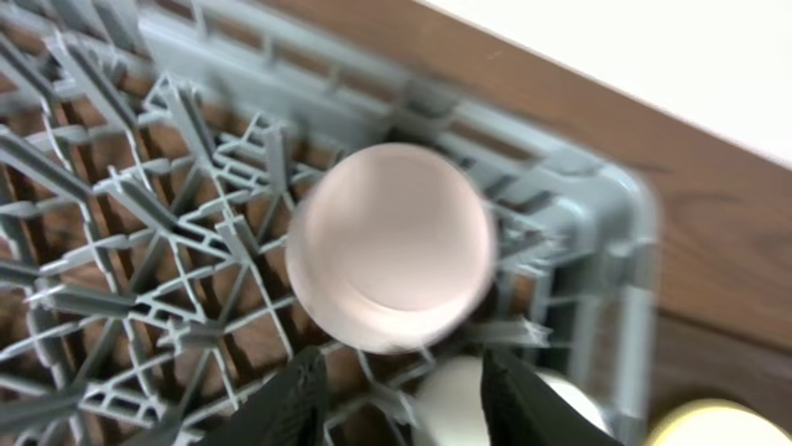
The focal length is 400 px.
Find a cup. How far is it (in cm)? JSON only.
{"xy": [391, 245], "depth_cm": 19.7}
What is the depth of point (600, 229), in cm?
25.8
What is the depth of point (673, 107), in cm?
39.6
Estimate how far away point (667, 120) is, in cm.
40.8
